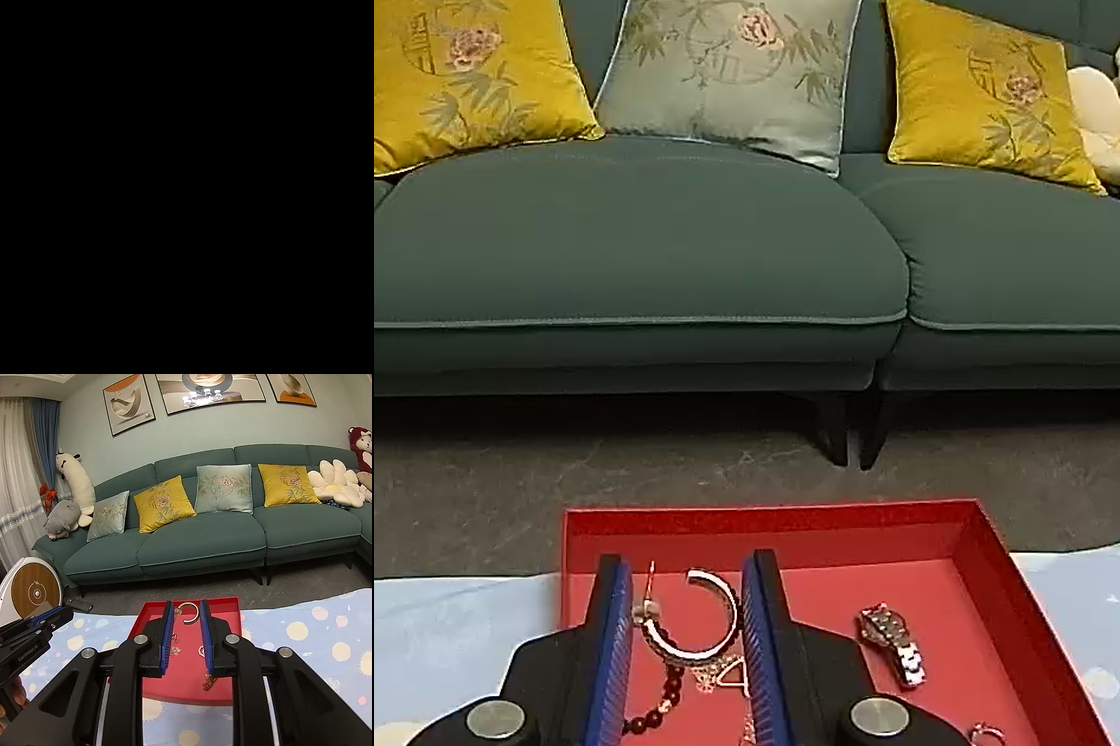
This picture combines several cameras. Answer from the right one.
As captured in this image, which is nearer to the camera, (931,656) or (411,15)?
(931,656)

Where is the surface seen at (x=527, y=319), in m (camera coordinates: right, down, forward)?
(-0.248, -0.062, 0.810)

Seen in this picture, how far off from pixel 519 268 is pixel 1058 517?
87.6cm

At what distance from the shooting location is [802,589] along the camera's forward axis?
1.322 feet

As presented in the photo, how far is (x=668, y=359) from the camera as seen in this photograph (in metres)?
0.876

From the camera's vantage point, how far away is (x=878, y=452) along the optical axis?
1137mm

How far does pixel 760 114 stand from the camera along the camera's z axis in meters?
1.146

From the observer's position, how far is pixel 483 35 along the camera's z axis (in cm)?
104.0

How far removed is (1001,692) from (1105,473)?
3.219 feet

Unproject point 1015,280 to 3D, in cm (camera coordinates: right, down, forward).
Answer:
(36.6, -12.7, 95.3)

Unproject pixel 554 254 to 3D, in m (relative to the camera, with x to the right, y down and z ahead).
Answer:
(-0.221, -0.139, 0.827)

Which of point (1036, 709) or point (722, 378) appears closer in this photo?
point (1036, 709)

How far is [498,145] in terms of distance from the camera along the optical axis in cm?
104.4

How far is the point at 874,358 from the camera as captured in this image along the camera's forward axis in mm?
981

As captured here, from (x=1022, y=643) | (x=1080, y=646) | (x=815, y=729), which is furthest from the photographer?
(x=1080, y=646)

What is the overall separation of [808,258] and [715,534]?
567 millimetres

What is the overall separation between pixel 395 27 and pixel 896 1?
0.925 metres

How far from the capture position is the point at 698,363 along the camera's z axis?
88.9 centimetres

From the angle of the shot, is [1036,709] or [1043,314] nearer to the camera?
[1036,709]

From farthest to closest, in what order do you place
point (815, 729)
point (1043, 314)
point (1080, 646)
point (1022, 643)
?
point (1043, 314)
point (1080, 646)
point (1022, 643)
point (815, 729)

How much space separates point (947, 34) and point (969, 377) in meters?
0.685

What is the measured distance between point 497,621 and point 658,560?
0.310 ft

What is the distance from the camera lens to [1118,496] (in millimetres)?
1148
